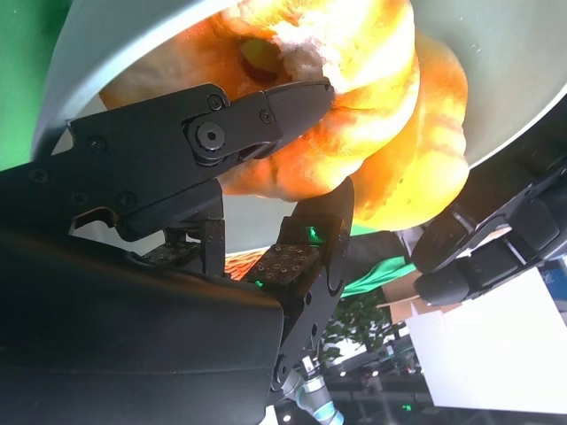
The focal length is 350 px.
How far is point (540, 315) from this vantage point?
204.6 centimetres

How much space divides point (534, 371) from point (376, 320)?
305.4 centimetres

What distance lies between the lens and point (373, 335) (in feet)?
16.881

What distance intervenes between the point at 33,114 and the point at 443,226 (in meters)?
0.244

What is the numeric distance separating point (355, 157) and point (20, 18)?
0.463ft

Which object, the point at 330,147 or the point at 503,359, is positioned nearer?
the point at 330,147

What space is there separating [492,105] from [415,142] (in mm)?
52

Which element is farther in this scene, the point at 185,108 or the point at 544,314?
the point at 544,314

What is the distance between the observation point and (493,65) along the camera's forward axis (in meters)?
0.154

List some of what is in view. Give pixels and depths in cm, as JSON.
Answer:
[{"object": "bowl", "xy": [496, 80], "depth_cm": 15.6}, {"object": "bread", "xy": [363, 124], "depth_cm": 11.2}]

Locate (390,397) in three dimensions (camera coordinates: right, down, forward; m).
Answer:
(1.654, 2.999, 5.478)

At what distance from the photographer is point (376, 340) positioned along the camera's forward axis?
5193mm

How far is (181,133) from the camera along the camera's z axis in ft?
0.254

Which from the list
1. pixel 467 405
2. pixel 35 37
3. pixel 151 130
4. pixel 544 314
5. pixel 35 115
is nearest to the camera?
pixel 151 130

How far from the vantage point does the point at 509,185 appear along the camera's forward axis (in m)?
0.200

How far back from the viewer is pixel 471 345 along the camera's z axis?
2.429 m

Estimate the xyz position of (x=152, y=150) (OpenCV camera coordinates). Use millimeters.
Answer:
(-29, -13, 74)

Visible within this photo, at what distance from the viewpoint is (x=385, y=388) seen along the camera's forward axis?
18.013ft
